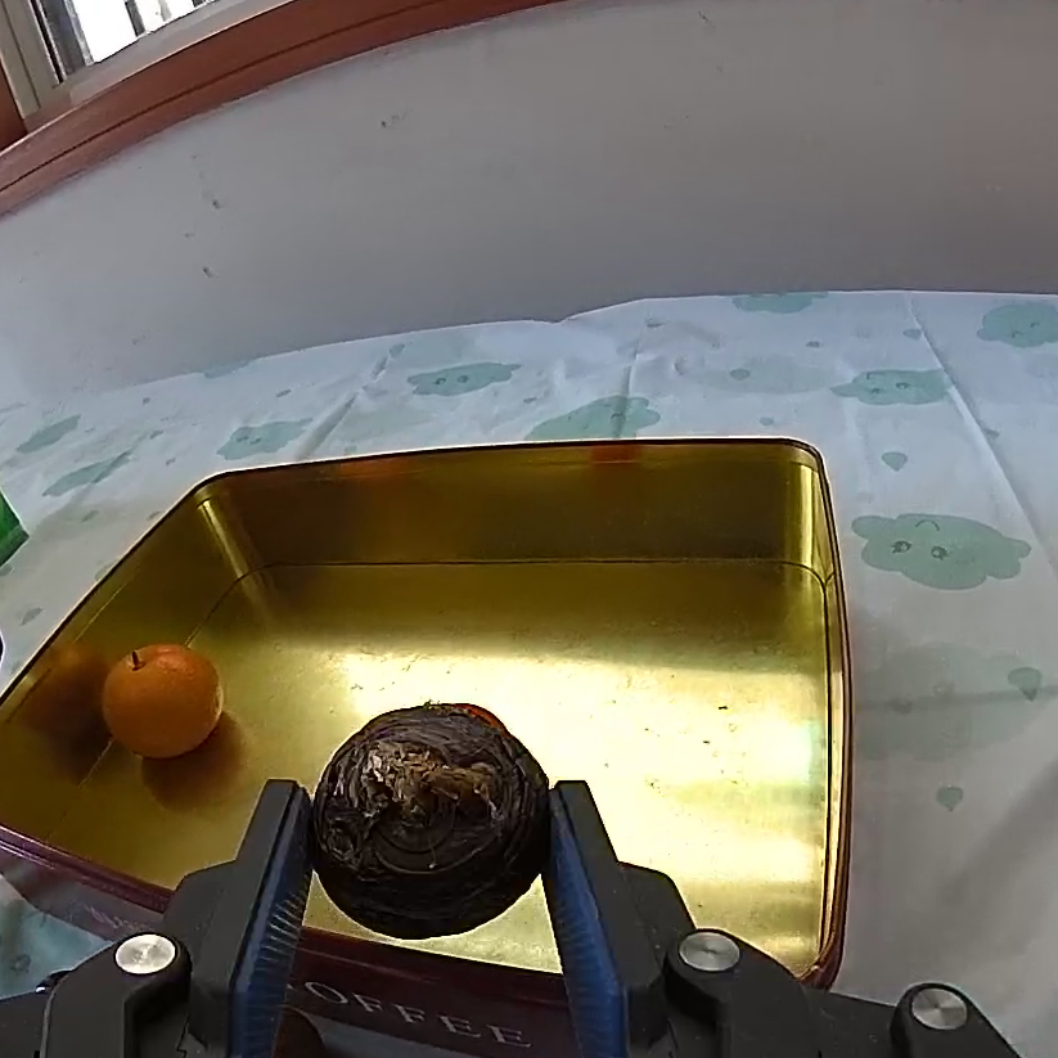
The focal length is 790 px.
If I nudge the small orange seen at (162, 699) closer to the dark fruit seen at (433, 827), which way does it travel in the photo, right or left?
right

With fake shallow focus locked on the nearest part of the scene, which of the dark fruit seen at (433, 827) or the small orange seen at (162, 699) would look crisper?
the dark fruit

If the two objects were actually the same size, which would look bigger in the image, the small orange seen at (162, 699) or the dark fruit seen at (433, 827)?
the dark fruit

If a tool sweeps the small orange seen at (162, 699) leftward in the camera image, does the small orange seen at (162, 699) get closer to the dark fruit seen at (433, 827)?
no

